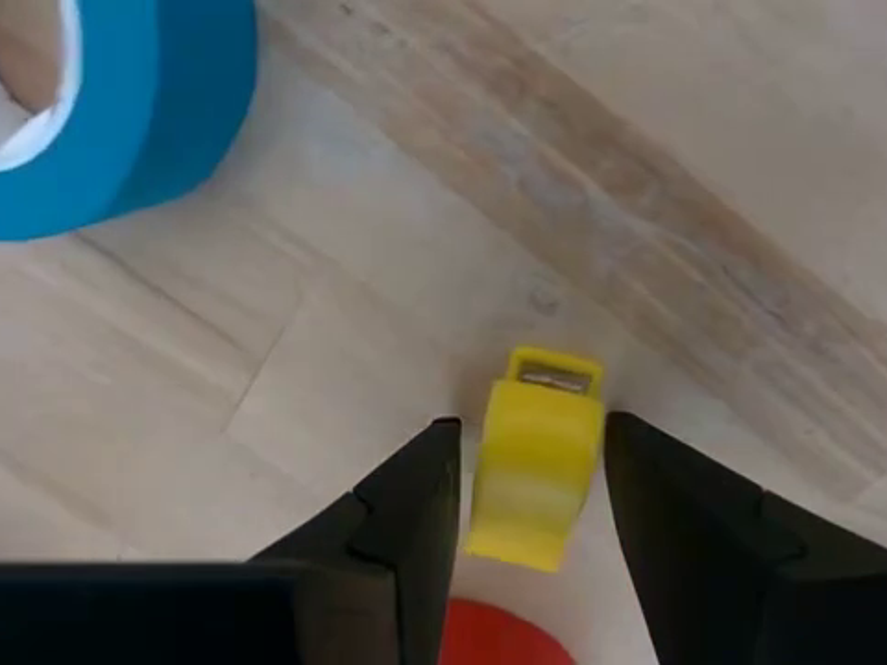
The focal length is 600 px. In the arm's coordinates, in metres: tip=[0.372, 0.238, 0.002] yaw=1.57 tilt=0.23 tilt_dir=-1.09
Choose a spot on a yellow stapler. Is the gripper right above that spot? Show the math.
Yellow stapler: at (531, 453)
Going straight down, the gripper lands at: (531, 437)
Gap right in the image ≈ 0.001 m
Gap up in the image ≈ 0.007 m, after correcting for the viewing angle (in raw pixels, the point is below the landing spot)
Image right, in the arm's axes = (cos(yaw), sin(yaw)) = (cos(1.57), sin(1.57)) = (0.001, 1.000)
Image up, in the arm's axes = (-sin(yaw), cos(yaw)) = (-1.000, 0.001)
Move = gap right × image right + gap up × image up = 0.001 × (0.001, 1.000) + 0.007 × (-1.000, 0.001) = (-0.007, 0.001) m
Goal = tip + move = (0.372, 0.238) + (-0.007, 0.001) = (0.365, 0.239) m
Distance to move = √((-0.007)² + 0.001²) = 0.007 m
Lined up (within 0.02 m)? 0.007 < 0.02, so yes
